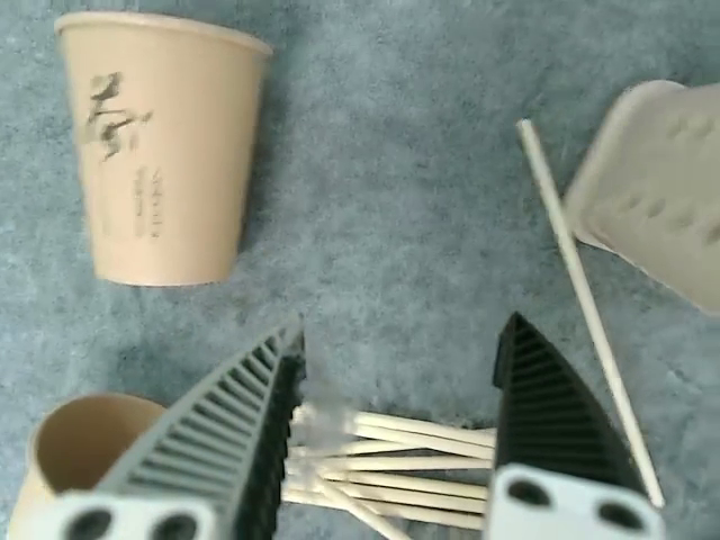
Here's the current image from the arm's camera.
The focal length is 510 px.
Q1. Of the two, point (451, 51) and the cups at (164, 156), which is closest to the camera?
A1. the cups at (164, 156)

Q2. Please report the distance between the lens and the worktop at (394, 169). In m, please.
A2. 0.208 metres

Q3. Where along the depth axis is point (198, 466), counting from the camera? In m, please.
A3. 0.085 metres

Q4. Estimate the camera's range to point (513, 173). In m, please.
A4. 0.210 metres

Q5. please estimate depth for point (537, 456)
In m, please.
A5. 0.086 metres

